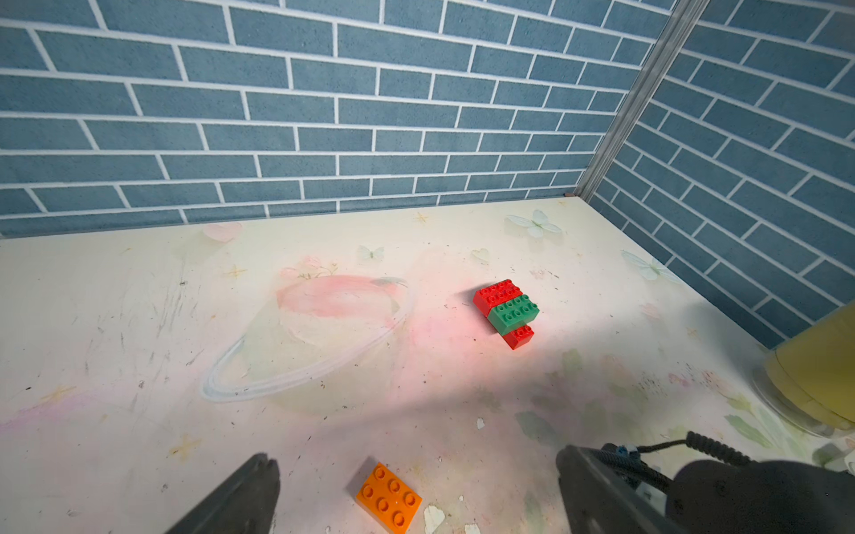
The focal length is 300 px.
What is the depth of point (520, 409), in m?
0.34
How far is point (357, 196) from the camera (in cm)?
56.4
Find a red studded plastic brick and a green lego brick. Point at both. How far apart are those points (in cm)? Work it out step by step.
Red studded plastic brick: pixel (494, 295), depth ≈ 40.9 cm
Green lego brick: pixel (512, 314), depth ≈ 38.8 cm
Difference in the image plane ≈ 2.8 cm
Depth difference = 40.9 − 38.8 = 2.1 cm
Total distance = √(difference in the image plane² + depth difference²) = √(2.8² + 2.1²) = 3.5 cm
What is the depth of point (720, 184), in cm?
54.9
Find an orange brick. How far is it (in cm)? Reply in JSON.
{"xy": [387, 497], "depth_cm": 25.2}
